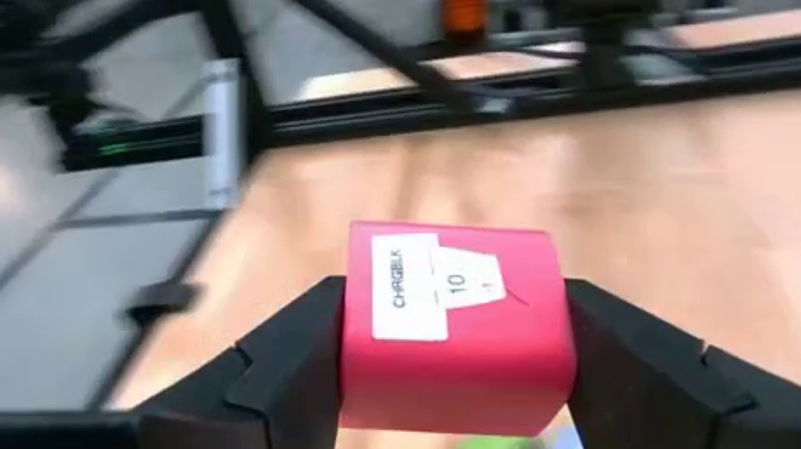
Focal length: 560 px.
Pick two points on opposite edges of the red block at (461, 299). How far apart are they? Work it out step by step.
True size ≈ 3.7 cm
Opposite edges: (454, 432), (466, 227)
Size in pixels = √((466 − 454)² + (432 − 227)²) = 205 px
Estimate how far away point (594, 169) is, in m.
0.47
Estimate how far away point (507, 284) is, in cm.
9.8
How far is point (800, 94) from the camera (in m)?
0.49
